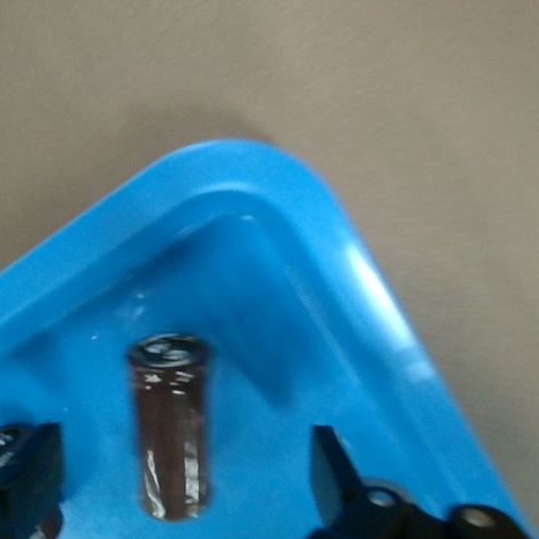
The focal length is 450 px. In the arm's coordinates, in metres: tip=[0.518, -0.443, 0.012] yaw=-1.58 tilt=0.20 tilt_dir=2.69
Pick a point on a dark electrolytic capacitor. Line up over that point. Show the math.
Dark electrolytic capacitor: at (172, 422)
Where the gripper would land: (186, 452)
Error right in the picture ~ -0.003 m
Error up in the picture ~ 0.018 m
Picture right, in the arm's axes = (cos(yaw), sin(yaw)) = (cos(-1.58), sin(-1.58)) = (-0.009, -1.000)
Picture up, in the arm's axes = (-sin(yaw), cos(yaw)) = (1.000, -0.009)
Move = error right * picture right + error up * picture up = -0.003 * (-0.009, -1.000) + 0.018 * (1.000, -0.009) = (0.018, 0.003) m
Goal = tip + move = (0.518, -0.443) + (0.018, 0.003) = (0.536, -0.440) m
Length of the move = sqrt(0.018**2 + 0.003**2) = 0.018 m
Lined up before the move (within 0.02 m)? 0.018 < 0.02, so yes
